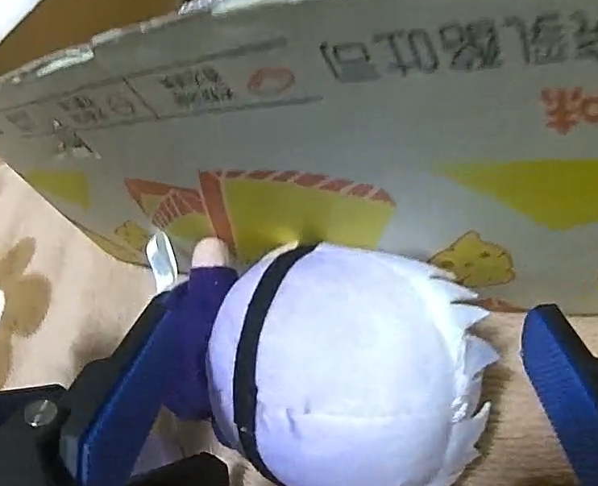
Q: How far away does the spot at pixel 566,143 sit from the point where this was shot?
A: 7.2 cm
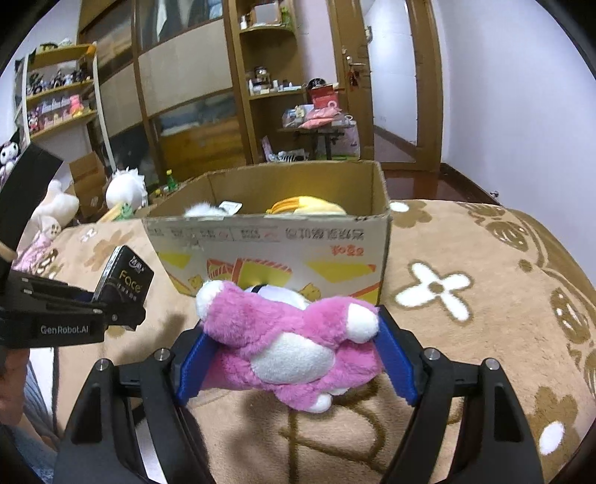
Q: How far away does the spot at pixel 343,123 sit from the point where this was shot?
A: 104.7 cm
